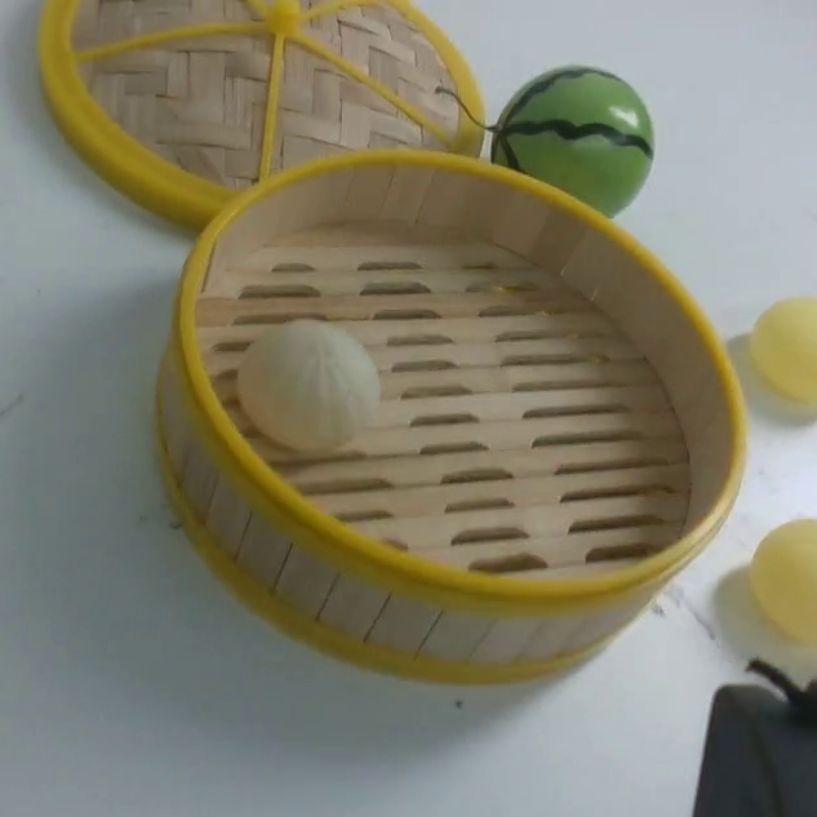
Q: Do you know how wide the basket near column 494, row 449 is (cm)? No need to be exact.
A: About 21 centimetres
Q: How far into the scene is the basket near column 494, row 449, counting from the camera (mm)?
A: About 450 millimetres
